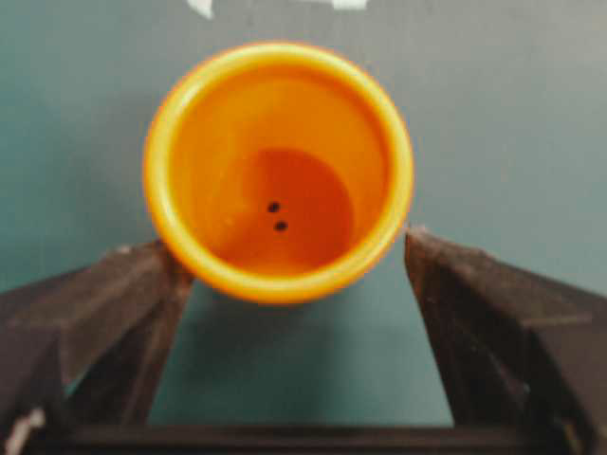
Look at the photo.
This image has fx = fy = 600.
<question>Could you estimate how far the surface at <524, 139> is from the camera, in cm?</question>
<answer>18.4 centimeters.</answer>
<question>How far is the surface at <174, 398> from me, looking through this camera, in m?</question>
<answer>0.156 meters.</answer>
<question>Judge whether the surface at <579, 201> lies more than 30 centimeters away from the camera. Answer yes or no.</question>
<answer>No.</answer>
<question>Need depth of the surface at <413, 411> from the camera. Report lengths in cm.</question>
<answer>15.7 centimeters.</answer>
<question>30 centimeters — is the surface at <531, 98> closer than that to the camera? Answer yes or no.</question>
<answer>Yes.</answer>
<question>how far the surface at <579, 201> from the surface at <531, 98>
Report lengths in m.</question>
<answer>0.036 meters.</answer>
